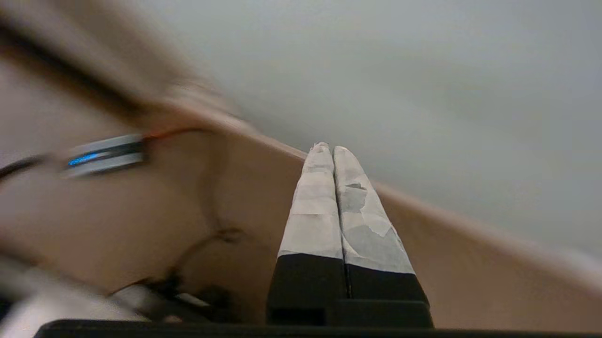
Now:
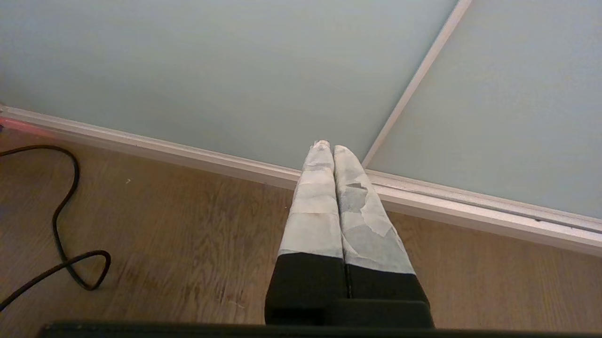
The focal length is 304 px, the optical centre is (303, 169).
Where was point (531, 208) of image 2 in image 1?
out of view
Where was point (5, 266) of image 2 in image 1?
[177, 214]
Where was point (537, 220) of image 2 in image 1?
out of view
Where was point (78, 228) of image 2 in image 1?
[218, 196]
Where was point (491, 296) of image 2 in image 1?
out of view
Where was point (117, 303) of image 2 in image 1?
[240, 255]
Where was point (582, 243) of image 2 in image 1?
out of view
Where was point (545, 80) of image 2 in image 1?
out of view
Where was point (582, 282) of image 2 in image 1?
out of view
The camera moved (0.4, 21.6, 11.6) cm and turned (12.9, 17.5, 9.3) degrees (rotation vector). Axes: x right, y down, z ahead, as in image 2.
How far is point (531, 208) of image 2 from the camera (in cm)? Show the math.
Same point in image 1: out of view, so can't triangulate
Depth ≈ 66.5 cm
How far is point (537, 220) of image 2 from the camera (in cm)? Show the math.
Same point in image 1: out of view, so can't triangulate
Depth ≈ 71.8 cm
